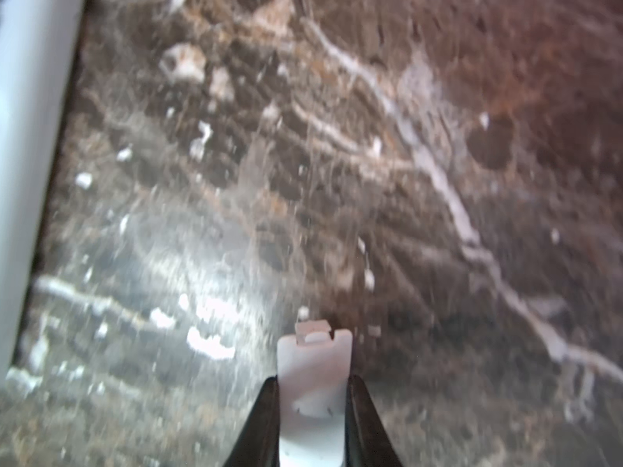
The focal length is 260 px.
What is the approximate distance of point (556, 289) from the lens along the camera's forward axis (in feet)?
0.316

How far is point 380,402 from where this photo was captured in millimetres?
107

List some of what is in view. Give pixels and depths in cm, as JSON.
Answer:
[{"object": "cover", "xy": [313, 360], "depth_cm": 9.2}]

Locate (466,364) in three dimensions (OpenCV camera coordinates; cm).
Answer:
(6.1, 4.8, 10.2)

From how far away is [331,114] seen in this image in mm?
95

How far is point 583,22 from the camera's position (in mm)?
86

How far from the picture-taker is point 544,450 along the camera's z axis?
0.342ft

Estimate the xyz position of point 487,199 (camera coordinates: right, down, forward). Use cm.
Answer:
(6.3, -1.1, 9.5)

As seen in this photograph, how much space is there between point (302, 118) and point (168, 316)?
93 millimetres

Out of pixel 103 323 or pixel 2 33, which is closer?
pixel 2 33

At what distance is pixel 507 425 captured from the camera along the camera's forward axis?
0.342 ft

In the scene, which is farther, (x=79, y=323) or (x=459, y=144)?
(x=79, y=323)

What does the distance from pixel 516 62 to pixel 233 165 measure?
0.334 ft

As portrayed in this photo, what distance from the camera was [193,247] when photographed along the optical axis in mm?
105

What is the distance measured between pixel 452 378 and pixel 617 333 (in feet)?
0.199

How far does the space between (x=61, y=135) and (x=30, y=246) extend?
0.044 meters

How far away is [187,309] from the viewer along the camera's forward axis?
0.108 m
